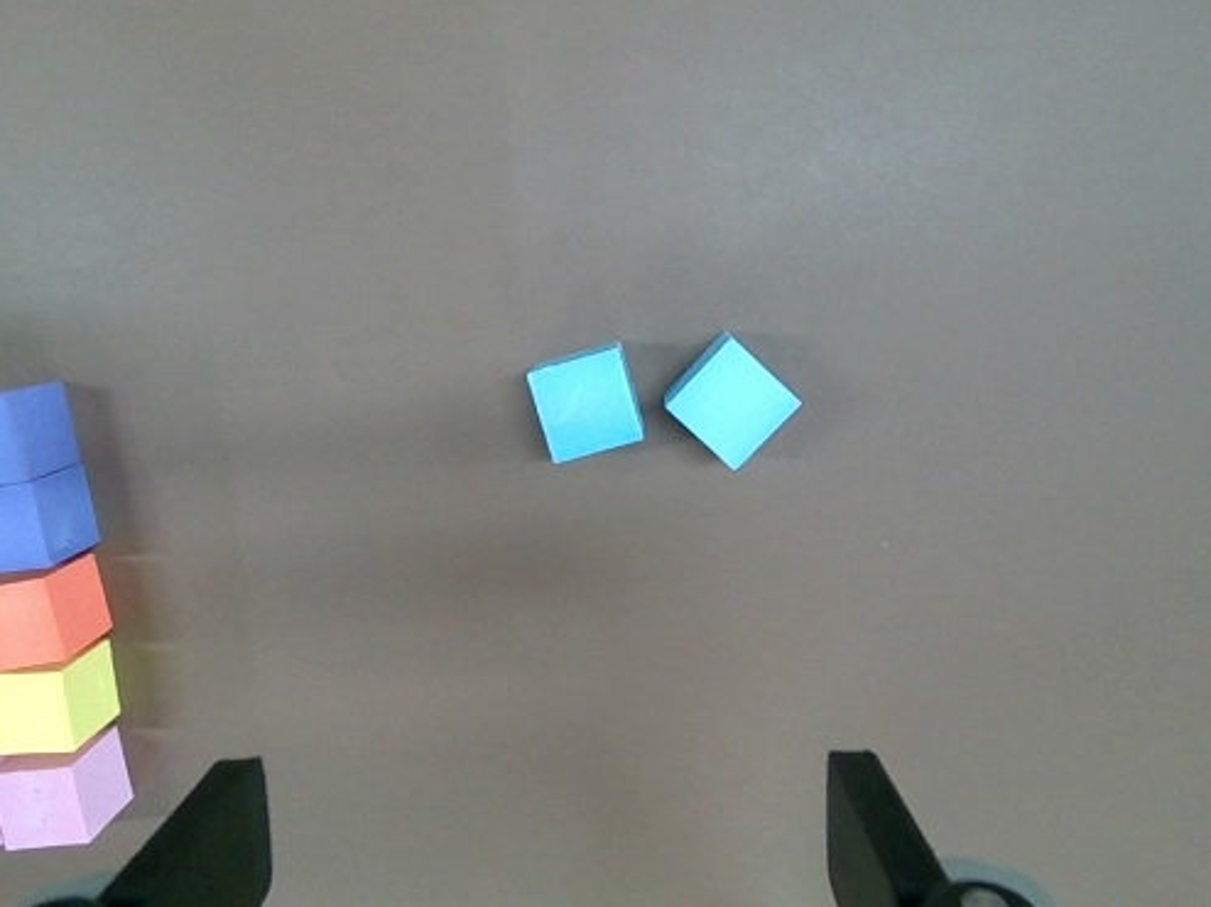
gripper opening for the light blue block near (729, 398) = 6.4 cm.
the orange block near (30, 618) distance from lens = 63.7 cm.
